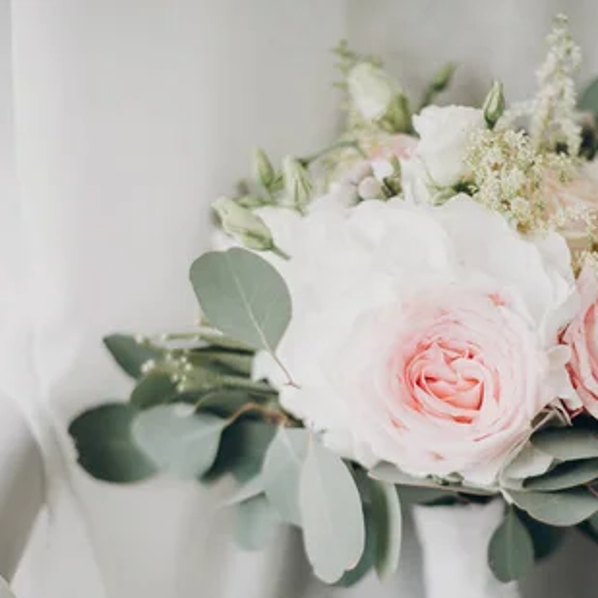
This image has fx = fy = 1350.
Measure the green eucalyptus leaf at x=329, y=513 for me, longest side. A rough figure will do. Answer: approximately 7 cm
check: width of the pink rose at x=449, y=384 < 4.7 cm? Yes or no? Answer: no
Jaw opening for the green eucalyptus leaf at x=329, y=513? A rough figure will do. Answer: approximately 3 cm
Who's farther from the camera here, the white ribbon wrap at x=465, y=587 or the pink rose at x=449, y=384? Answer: the white ribbon wrap
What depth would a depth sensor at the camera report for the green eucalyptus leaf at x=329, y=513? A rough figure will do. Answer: approximately 70 cm
